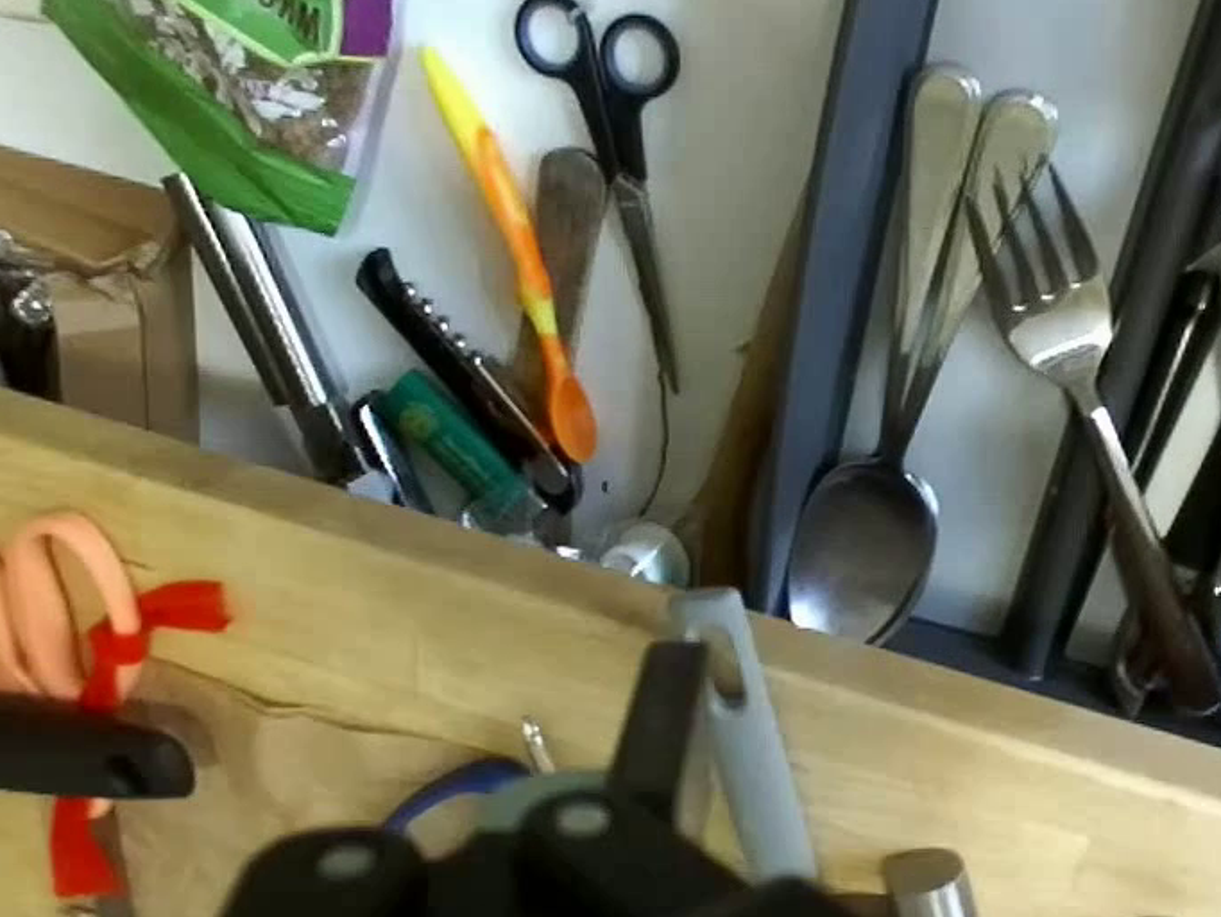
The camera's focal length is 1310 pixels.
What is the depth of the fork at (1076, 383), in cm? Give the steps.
True span ~ 20.7 cm
Endpoints: (1018, 206), (1186, 711)
Apparent span = sqrt((1186 - 1018)**2 + (711 - 206)**2) = 532 px
Distance = focal length * true span / apparent span = 1310 * 20.7 / 532 = 51.0 cm
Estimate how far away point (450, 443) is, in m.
0.549
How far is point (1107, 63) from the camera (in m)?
0.434
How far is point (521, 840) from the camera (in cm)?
11.3
